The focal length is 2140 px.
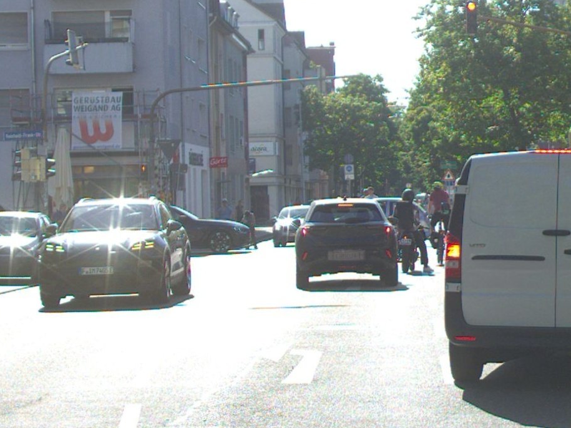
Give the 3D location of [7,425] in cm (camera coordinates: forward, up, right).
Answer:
(1538, -150, -199)

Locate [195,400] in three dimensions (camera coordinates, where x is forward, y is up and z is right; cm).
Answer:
(1670, -145, -70)

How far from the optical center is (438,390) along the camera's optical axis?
17287 mm

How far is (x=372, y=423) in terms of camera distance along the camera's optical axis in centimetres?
1496

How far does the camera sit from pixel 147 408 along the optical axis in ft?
53.5

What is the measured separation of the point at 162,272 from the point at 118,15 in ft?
158

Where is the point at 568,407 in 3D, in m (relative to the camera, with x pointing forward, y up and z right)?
(15.90, -1.43, 2.12)

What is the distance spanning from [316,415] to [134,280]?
57.7 feet

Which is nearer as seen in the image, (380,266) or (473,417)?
(473,417)

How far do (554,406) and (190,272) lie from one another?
58.0 feet

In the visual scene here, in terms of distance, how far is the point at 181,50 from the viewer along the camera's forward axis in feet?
260

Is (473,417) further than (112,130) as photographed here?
No

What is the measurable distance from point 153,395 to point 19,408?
124 centimetres

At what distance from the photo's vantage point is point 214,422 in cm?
1501

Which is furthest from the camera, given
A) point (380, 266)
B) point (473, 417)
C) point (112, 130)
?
point (112, 130)

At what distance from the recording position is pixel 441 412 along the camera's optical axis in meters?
15.5

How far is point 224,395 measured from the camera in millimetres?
17158

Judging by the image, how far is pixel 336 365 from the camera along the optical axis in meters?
19.8

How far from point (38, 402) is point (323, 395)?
89.2 inches

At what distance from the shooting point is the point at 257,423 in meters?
15.0

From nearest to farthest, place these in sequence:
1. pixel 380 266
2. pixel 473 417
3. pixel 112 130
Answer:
pixel 473 417 < pixel 380 266 < pixel 112 130

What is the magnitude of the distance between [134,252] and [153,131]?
4592 cm
